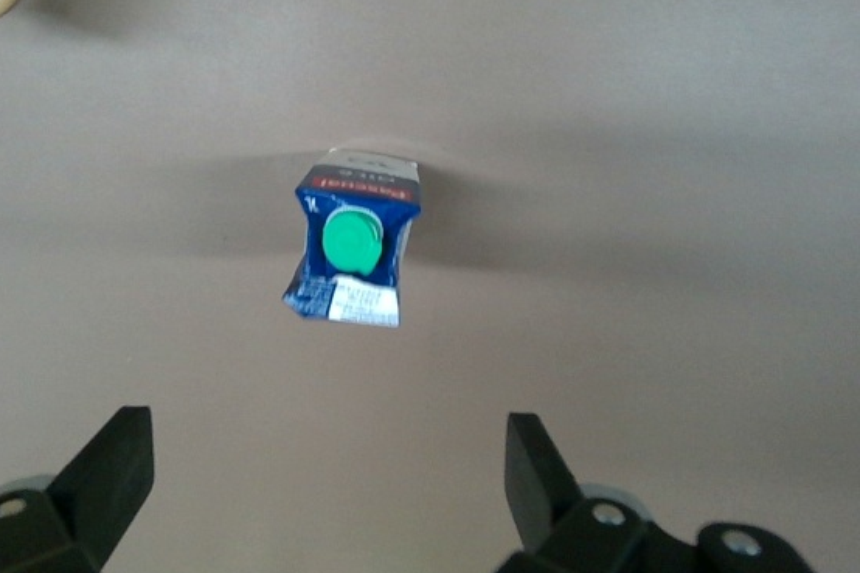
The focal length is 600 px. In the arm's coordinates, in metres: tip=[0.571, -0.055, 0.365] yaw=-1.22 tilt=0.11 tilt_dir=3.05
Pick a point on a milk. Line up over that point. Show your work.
Milk: at (354, 244)
Where the gripper would land: (363, 275)
Offset right in the image: about -0.004 m
Offset up in the image: about 0.018 m
Image right, in the arm's axes = (cos(yaw), sin(yaw)) = (cos(-1.22), sin(-1.22)) = (0.344, -0.939)
Image up, in the arm's axes = (-sin(yaw), cos(yaw)) = (0.939, 0.344)
Move = offset right * image right + offset up * image up = -0.004 * (0.344, -0.939) + 0.018 * (0.939, 0.344) = (0.016, 0.010) m
Goal = tip + move = (0.571, -0.055) + (0.016, 0.010) = (0.587, -0.045) m
Length of the move = sqrt(0.016^2 + 0.010^2) = 0.019 m
Lined up before moving (within 0.02 m)? 0.019 < 0.02, so yes
